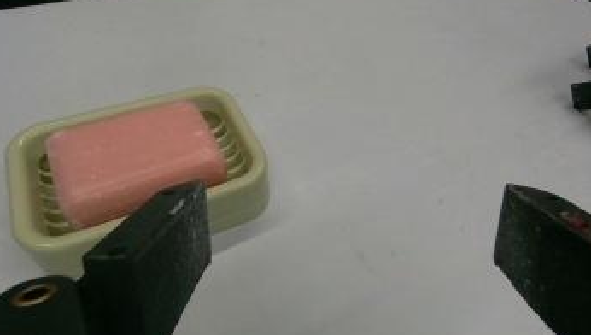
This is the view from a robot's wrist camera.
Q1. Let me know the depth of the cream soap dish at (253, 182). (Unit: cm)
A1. 19.7

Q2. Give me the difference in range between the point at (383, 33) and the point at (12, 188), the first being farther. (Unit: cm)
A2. 17.6

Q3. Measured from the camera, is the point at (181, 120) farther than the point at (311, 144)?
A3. no

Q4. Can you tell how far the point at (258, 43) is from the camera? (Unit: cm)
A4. 32.9

